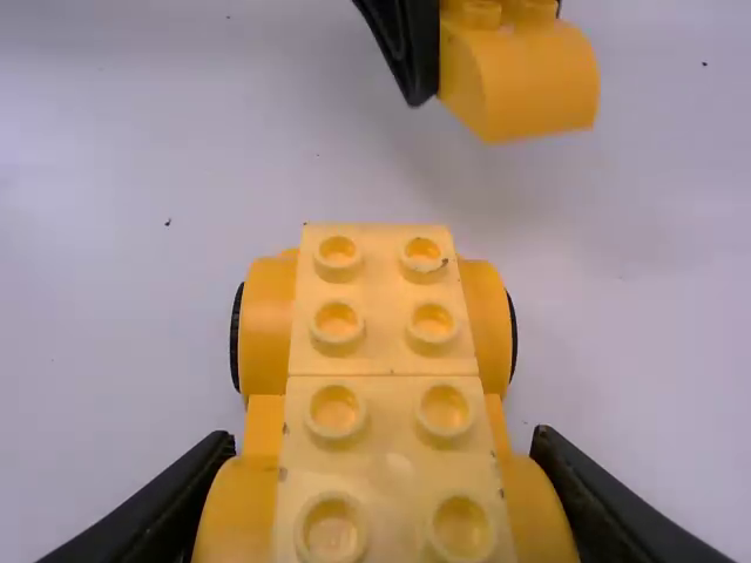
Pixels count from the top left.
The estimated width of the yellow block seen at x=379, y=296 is 3.0 cm.
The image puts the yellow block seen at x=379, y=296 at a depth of 8.4 cm.
